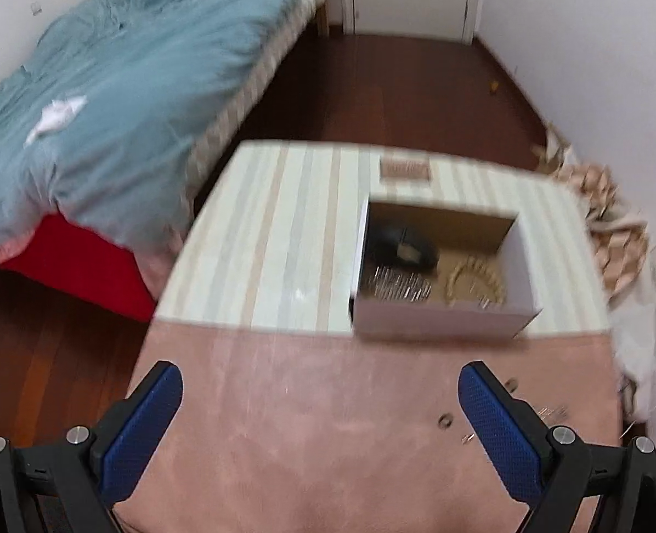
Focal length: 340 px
Question: Next: depth of pixel (205,190) minus depth of pixel (286,188).
Answer: 6.0 in

Question: Could you estimate how far pixel (517,486) is from the camera?
Answer: 2.5 in

Question: Looking at this photo, is pixel (565,406) or pixel (339,109) farther from where the picture was taken?
Answer: Pixel (339,109)

Question: How far off is pixel (314,404) from whoever took this picture?
Answer: 11.9 in

